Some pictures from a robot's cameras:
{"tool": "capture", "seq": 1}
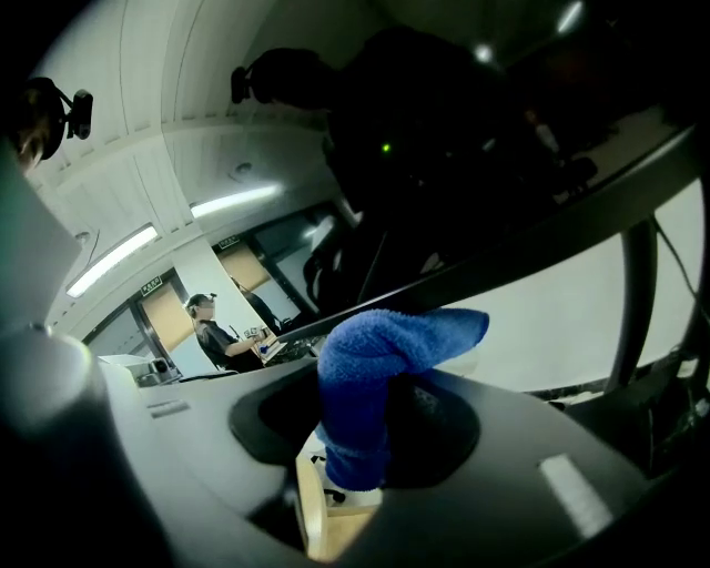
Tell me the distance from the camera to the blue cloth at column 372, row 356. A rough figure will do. 8 cm.
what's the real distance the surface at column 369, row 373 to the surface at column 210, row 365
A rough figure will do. 293 cm.
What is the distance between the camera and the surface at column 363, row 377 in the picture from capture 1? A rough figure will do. 8 cm.
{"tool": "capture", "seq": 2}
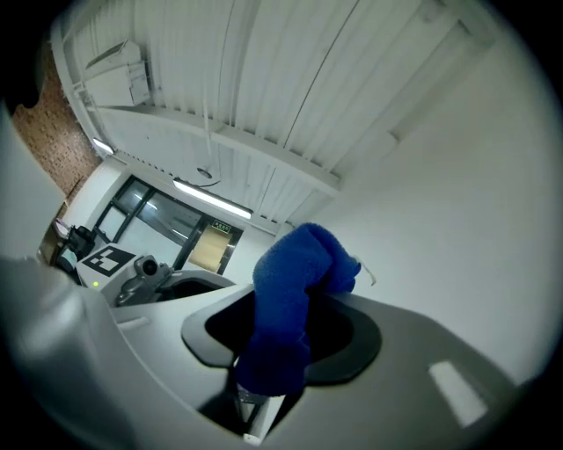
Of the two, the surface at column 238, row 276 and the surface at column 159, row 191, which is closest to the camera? The surface at column 238, row 276.
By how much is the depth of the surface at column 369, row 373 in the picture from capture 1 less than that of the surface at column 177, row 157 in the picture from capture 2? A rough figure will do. 166 cm.
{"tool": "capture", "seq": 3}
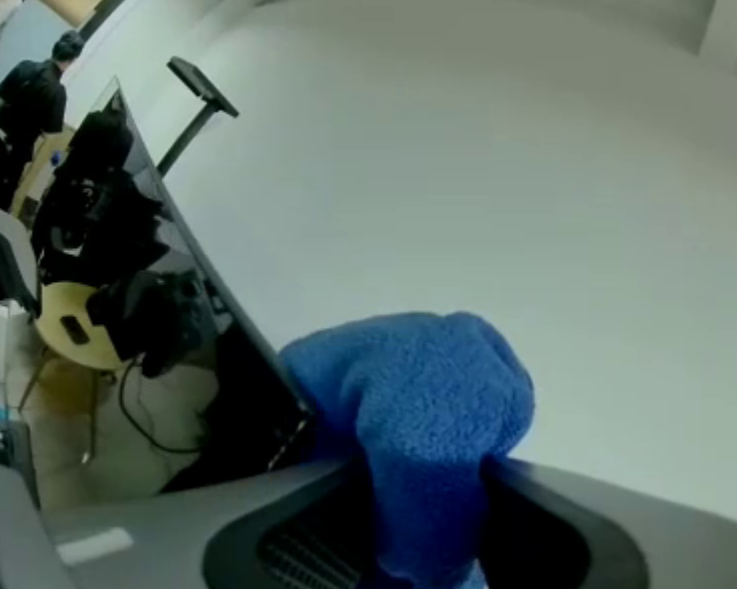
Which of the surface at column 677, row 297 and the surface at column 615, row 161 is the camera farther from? The surface at column 615, row 161.
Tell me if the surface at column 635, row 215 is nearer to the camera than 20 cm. No.
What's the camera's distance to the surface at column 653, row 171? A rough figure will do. 39 cm.
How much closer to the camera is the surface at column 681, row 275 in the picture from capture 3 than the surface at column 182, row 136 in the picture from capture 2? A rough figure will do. 102 cm.
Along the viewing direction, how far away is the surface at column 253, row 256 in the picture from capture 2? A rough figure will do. 234 cm.
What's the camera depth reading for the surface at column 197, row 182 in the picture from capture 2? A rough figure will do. 215 cm.
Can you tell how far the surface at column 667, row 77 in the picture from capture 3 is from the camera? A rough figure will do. 42 cm.
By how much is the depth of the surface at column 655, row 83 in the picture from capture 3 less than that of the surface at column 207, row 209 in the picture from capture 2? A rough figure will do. 210 cm.
